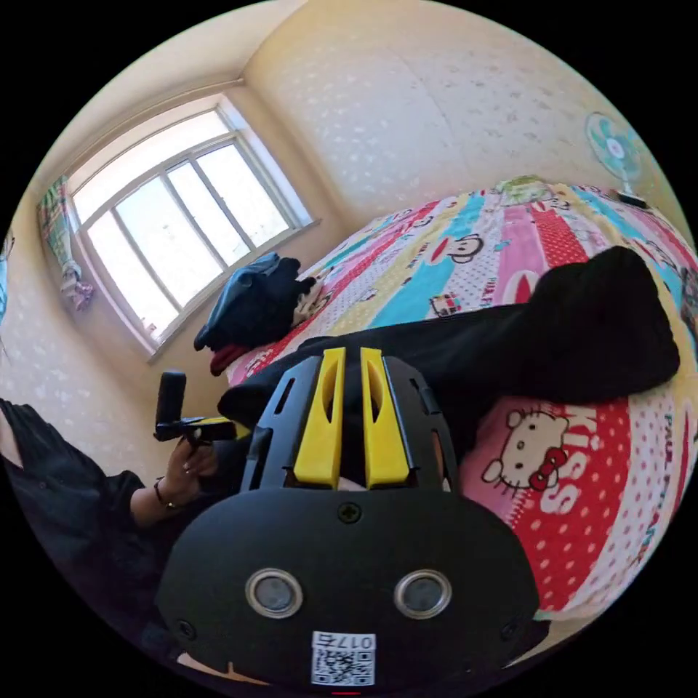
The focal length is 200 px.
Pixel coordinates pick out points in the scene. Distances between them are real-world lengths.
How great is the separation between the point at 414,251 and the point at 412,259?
0.205 ft

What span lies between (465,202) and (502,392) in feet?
4.069

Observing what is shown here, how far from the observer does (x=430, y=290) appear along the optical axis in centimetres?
43.1

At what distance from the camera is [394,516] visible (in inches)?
1.68

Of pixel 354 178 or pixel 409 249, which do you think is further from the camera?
pixel 354 178

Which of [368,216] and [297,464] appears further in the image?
[368,216]

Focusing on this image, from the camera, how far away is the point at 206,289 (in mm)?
1416

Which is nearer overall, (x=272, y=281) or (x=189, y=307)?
(x=272, y=281)

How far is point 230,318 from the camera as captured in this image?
60.7 cm

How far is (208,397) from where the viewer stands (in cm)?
142.9

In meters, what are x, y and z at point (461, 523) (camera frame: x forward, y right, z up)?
(0.039, 0.030, -0.045)

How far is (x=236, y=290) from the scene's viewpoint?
0.560m

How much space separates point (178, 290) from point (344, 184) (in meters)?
1.747

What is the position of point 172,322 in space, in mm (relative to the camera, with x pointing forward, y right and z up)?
(1254, -1405, 263)

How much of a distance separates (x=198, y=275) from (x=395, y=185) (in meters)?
1.790

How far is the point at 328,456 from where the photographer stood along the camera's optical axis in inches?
2.53

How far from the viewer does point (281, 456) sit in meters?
0.063

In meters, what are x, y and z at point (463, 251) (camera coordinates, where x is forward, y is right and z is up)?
(0.484, 0.325, 0.294)

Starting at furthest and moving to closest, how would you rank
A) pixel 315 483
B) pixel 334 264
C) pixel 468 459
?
pixel 334 264 → pixel 468 459 → pixel 315 483

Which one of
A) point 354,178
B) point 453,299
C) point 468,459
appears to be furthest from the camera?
point 354,178

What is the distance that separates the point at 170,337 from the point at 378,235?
1639 mm

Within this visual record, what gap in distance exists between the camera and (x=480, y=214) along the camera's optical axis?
24.97 inches

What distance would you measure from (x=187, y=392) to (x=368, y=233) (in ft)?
5.971
